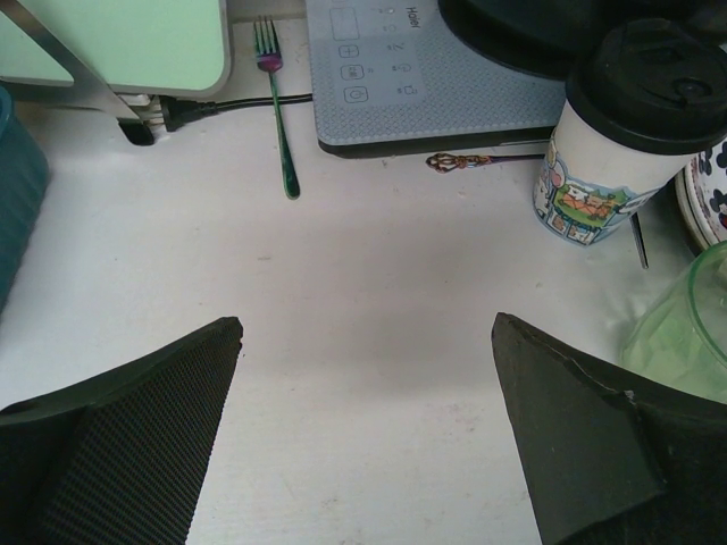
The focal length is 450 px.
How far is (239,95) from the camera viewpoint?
40.3 cm

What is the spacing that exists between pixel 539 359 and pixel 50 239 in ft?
1.163

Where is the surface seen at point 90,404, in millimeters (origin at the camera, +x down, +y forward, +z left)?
(23, 78, 49)

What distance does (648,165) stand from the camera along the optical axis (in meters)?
0.240

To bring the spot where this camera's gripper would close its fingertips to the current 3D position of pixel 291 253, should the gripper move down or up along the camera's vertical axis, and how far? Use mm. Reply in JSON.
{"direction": "up", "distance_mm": 33}

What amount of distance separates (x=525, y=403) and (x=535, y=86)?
0.287 metres

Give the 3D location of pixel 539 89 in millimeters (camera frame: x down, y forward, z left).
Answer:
(-139, 329, -128)

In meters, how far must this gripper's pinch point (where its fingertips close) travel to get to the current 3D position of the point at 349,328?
0.142

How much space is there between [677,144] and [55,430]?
272 millimetres

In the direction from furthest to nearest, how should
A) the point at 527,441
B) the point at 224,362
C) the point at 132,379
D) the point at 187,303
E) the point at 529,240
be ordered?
the point at 529,240
the point at 187,303
the point at 224,362
the point at 527,441
the point at 132,379

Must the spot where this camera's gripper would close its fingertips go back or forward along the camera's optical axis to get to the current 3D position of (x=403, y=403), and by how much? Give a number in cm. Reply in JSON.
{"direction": "forward", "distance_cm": 11.7}

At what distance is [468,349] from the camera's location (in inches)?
11.17

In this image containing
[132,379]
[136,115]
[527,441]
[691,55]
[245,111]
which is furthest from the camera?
[245,111]

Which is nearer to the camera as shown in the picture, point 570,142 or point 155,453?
point 155,453

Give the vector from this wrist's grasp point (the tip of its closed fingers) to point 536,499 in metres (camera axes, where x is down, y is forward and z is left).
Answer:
(0.039, -0.037, -0.049)

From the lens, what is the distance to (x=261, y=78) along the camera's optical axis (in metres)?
0.415

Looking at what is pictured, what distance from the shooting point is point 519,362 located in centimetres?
12.3

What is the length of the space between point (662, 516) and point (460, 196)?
11.56 inches

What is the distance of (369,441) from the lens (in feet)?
0.836

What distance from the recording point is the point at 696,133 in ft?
0.728

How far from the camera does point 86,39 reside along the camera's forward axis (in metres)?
0.320

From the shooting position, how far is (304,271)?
31.1cm

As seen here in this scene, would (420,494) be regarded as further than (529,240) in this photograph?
No

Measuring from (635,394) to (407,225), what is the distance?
0.844 ft

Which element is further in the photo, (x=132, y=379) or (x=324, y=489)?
(x=324, y=489)

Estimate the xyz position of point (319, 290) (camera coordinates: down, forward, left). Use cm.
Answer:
(1.0, 30.3, 3.2)
